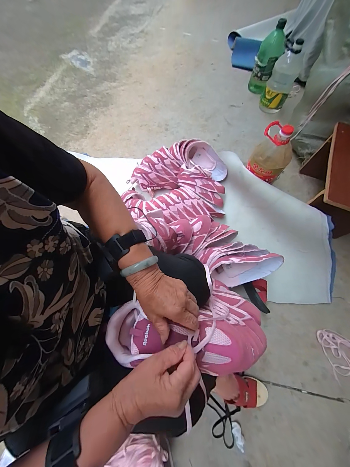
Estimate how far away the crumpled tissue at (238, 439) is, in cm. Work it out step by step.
Opposite edges: (235, 421), (242, 453)
Real span ≈ 11.4 cm
Span in the image = √((242 − 235)² + (453 − 421)²) = 33 px
Focal length ≈ 170 px
Distance = focal length × real span ÷ span in the image = 170 × 11.4 ÷ 33 = 58.7 cm
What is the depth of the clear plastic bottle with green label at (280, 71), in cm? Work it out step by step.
Opposite edges: (301, 38), (266, 112)
Real span ≈ 54.1 cm
Span in the image = √((301 − 266)² + (112 − 38)²) = 82 px
Distance = focal length × real span ÷ span in the image = 170 × 54.1 ÷ 82 = 112.2 cm
